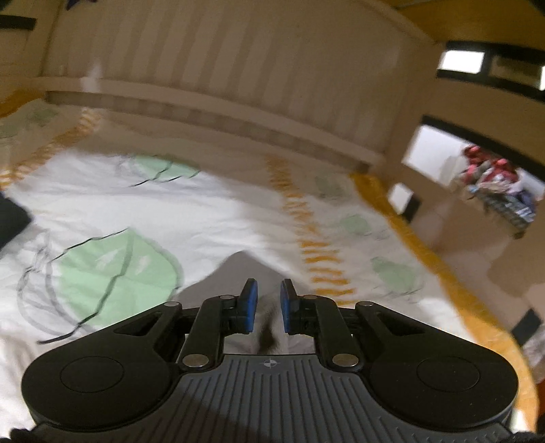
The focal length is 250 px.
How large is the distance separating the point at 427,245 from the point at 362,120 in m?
0.650

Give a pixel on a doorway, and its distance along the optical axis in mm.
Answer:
(477, 177), 1032 mm

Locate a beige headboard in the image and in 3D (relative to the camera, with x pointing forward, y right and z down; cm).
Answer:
(221, 61), at (86.0, -19.2, -67.7)

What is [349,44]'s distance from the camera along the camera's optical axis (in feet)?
2.857

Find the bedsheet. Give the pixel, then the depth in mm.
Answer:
(136, 211), 500 mm

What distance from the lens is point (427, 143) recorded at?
4.011ft

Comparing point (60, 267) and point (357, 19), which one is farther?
point (357, 19)

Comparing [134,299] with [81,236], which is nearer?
[134,299]

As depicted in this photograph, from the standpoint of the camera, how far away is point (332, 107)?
3.390 ft

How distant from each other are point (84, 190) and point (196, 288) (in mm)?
383

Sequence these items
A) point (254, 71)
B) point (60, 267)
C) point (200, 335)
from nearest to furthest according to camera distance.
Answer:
point (200, 335), point (60, 267), point (254, 71)

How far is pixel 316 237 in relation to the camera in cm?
64.3

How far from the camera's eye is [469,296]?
1.885ft

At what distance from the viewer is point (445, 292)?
1.868 feet

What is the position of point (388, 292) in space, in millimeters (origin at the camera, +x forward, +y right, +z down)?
(531, 278, 151)

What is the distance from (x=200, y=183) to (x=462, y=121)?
3.339 feet

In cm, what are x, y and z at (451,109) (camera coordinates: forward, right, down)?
(77.7, 77.5, -50.0)

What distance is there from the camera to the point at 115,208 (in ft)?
1.580

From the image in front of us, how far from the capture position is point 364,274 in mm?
564

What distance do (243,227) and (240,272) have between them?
166 mm
